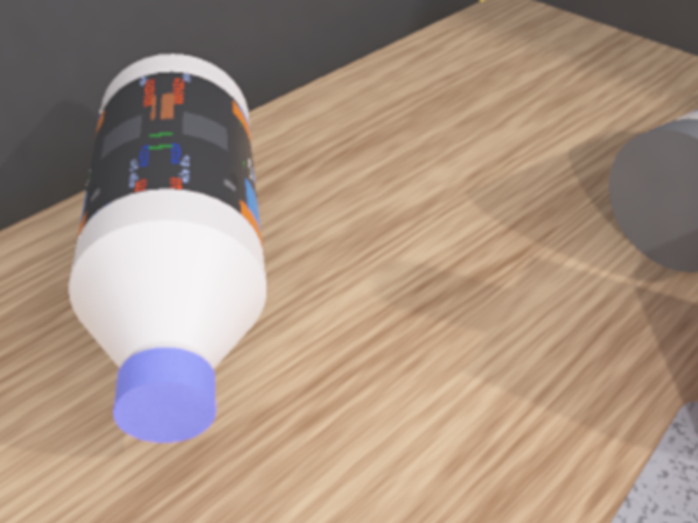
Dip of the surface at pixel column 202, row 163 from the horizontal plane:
25 degrees
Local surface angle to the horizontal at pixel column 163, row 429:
90 degrees
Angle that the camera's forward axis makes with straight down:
47 degrees
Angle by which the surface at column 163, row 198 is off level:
3 degrees
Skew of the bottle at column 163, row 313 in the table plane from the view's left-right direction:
81 degrees
